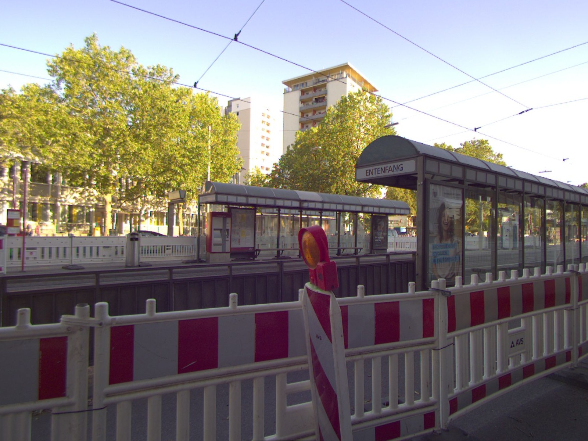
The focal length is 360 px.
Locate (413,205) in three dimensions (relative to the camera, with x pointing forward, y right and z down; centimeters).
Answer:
(647, 212, -25)

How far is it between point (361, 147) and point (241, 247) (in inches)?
367

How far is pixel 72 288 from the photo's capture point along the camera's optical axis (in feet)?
27.5

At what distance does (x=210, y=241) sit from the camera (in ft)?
46.7

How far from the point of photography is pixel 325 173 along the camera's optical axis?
47342 mm

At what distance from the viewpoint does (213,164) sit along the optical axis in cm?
4216

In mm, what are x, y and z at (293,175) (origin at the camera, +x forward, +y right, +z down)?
(53716, -97, -6338)

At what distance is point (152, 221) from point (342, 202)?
3968 centimetres

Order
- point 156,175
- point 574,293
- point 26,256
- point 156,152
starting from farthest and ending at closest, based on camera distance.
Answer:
point 156,152, point 156,175, point 26,256, point 574,293

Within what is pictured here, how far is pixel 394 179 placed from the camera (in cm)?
857

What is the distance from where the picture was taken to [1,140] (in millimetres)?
26422

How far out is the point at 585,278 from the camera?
4.03 meters

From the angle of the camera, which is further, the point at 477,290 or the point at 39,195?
the point at 39,195

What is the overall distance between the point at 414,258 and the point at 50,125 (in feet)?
93.3

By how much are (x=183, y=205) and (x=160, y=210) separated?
14.9 ft

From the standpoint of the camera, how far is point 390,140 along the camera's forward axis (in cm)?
693

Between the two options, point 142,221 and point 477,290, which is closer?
point 477,290

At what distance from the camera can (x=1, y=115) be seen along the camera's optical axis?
85.9 feet

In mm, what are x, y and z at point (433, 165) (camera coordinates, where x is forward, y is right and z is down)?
(6666, 2547, -957)

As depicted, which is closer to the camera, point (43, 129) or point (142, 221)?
point (43, 129)

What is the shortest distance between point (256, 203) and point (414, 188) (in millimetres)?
10282

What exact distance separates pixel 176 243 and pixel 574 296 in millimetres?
12945

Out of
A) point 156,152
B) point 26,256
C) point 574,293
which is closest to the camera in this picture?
point 574,293
